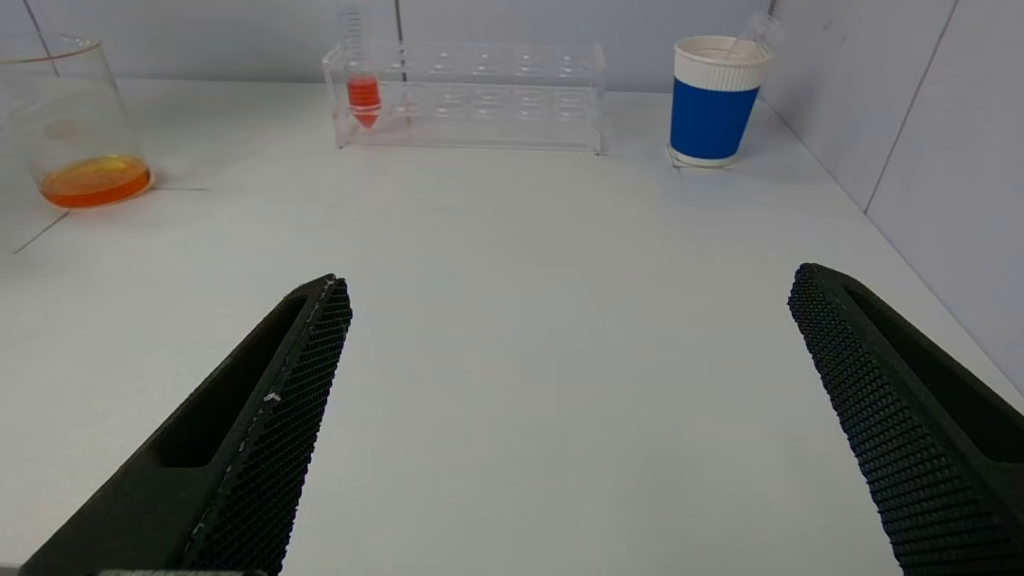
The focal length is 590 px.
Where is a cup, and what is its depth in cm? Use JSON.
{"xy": [715, 80], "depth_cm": 45.2}
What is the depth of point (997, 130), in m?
0.32
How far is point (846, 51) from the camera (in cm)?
48.1
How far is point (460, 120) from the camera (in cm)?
55.1
